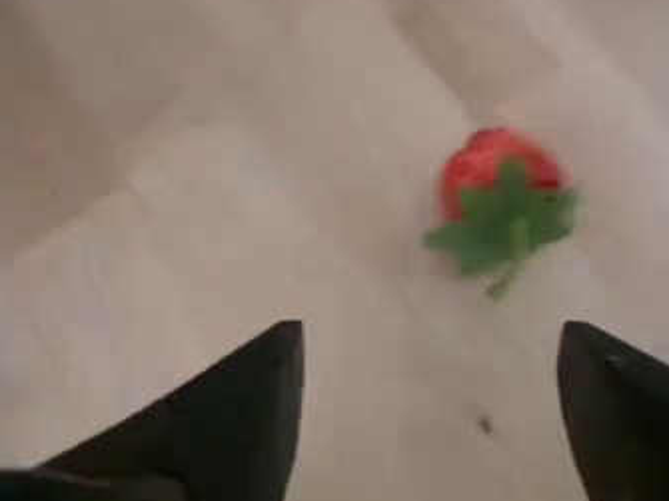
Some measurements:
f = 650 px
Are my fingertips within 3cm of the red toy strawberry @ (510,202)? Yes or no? no
